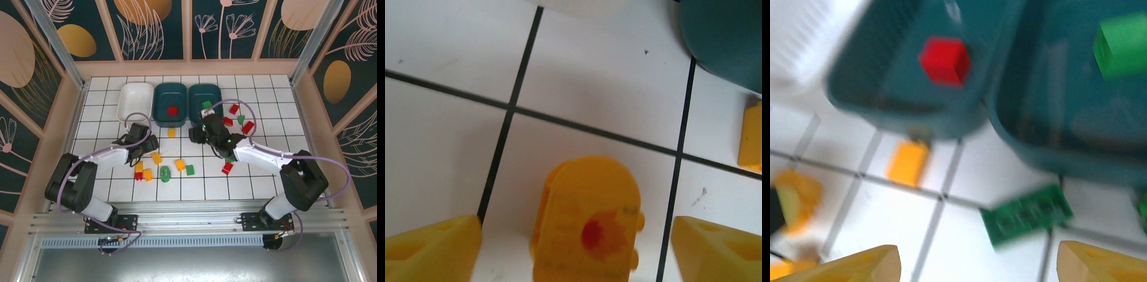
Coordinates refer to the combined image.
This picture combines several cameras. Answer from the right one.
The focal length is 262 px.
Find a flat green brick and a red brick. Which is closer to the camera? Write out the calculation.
Flat green brick: pixel (1025, 215), depth ≈ 19.8 cm
Red brick: pixel (945, 60), depth ≈ 26.3 cm
Compare the depths: 19.8 < 26.3
Closer: flat green brick
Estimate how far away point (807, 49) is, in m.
0.382
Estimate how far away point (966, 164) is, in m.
0.250
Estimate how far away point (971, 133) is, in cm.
25.5
